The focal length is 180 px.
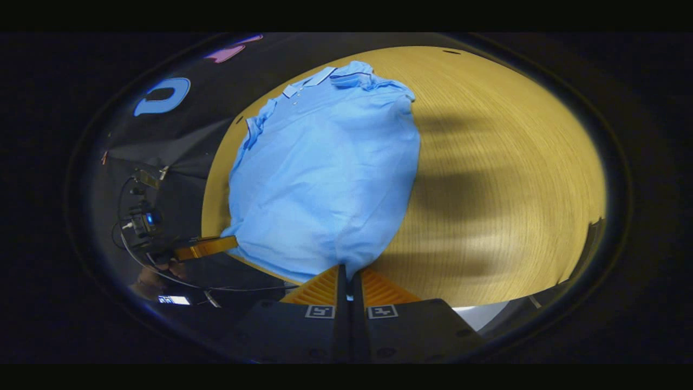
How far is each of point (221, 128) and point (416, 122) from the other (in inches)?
35.93

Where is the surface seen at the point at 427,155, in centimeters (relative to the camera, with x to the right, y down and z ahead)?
(8.5, -5.3, 16.4)

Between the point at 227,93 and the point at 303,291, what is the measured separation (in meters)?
0.850

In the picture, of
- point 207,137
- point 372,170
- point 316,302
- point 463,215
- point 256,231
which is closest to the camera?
point 316,302

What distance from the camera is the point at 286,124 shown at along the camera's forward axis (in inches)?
12.20

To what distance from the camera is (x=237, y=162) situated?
1.229ft

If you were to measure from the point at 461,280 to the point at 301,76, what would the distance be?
757mm

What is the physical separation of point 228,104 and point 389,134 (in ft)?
2.620

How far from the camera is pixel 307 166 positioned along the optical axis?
0.739 ft

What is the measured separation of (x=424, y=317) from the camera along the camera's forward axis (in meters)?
0.059

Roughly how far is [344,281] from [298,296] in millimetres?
39

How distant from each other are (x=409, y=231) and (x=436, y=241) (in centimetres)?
2.9

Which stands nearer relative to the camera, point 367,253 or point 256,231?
point 367,253

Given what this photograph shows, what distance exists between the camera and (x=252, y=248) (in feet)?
0.772

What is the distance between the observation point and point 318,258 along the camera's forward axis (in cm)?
17.9

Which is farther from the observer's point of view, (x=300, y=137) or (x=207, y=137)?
(x=207, y=137)

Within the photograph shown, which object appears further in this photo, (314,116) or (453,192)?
(314,116)

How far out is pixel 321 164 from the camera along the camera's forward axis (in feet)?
0.704

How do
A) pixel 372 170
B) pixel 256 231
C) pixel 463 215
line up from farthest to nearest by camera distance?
pixel 256 231 > pixel 372 170 > pixel 463 215

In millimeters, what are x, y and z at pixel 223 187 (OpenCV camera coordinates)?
(-420, -45, 475)

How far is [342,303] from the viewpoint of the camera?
8.5cm

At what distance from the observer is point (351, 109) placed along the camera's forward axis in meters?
0.218

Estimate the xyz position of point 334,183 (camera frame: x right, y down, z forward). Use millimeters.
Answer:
(-15, -21, 198)
